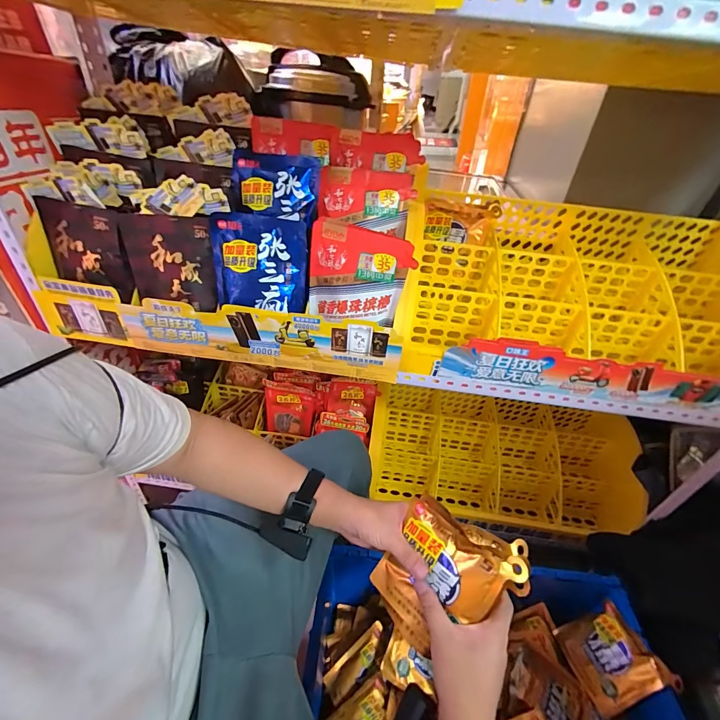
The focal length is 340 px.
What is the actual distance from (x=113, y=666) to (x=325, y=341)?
429 mm

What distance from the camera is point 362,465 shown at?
65.5 cm

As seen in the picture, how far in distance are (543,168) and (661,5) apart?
185.4 centimetres

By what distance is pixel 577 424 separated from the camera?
1.001m

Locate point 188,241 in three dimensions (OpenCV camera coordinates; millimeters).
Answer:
(-286, -198, 563)

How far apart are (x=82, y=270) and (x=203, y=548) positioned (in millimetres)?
484

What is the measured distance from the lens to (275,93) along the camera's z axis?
0.740 m

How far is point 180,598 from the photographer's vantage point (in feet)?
1.338

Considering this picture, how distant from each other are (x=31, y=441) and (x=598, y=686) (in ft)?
2.866

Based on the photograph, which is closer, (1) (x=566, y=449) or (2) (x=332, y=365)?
(2) (x=332, y=365)

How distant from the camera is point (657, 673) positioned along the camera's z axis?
1.771 feet

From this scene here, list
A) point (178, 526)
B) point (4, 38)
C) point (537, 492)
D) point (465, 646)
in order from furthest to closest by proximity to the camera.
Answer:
point (537, 492), point (4, 38), point (178, 526), point (465, 646)

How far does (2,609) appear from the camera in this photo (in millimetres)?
190

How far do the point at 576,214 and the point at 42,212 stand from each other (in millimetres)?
959

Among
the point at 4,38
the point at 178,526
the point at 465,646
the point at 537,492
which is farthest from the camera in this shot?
the point at 537,492

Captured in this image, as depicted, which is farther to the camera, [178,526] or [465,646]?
[178,526]

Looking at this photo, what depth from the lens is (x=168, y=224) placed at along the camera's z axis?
21.49 inches

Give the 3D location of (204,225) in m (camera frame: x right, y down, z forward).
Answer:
(-0.253, -0.218, 0.547)

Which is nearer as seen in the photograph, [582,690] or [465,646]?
[465,646]

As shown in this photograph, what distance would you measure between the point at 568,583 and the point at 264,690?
588 millimetres

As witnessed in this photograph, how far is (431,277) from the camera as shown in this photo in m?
0.697

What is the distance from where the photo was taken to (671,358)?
0.622 metres

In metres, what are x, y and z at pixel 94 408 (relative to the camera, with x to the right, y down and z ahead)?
(-0.217, 0.040, 0.274)
